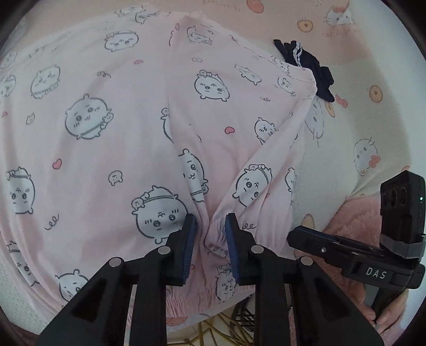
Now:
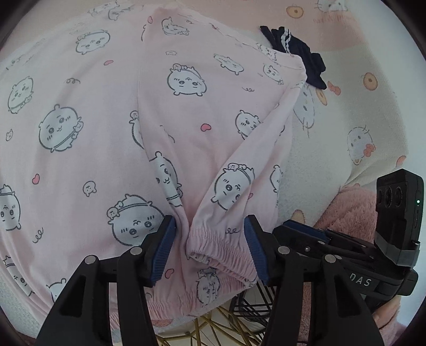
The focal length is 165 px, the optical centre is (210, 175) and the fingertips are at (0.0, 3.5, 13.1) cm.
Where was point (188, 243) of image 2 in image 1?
[208, 236]
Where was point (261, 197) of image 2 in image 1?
[277, 197]
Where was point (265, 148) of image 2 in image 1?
[282, 153]
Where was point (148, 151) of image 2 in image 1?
[177, 147]
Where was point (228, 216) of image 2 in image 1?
[247, 212]
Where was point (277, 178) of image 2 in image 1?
[291, 179]
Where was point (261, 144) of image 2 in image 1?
[278, 149]
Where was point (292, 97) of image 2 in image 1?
[303, 108]
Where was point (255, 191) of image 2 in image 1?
[272, 191]
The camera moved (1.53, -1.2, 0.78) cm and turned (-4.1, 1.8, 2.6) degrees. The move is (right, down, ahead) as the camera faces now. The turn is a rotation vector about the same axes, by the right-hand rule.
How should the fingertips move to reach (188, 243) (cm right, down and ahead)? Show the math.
Same point in image 1: (208, 236)
Lens distortion: too large to triangulate
Estimated depth ≈ 11.5 cm
Right of the camera ≈ -1.6 cm
Down from the camera ≈ 5.1 cm
Offset = (right, down, depth) - fingertips = (-1.6, 5.1, 11.5) - (0.0, 3.5, 13.1) = (-1.6, 1.6, -1.6) cm
Between the fingers? maybe
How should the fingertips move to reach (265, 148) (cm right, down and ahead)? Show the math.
Same point in image 1: (282, 153)
Lens distortion: too large to triangulate
Estimated depth ≈ 15.6 cm
Right of the camera ≈ 5.5 cm
Down from the camera ≈ -2.7 cm
Offset = (right, down, depth) - fingertips = (5.5, -2.7, 15.6) - (0.0, 3.5, 13.1) = (5.5, -6.2, 2.5) cm
Between the fingers? no
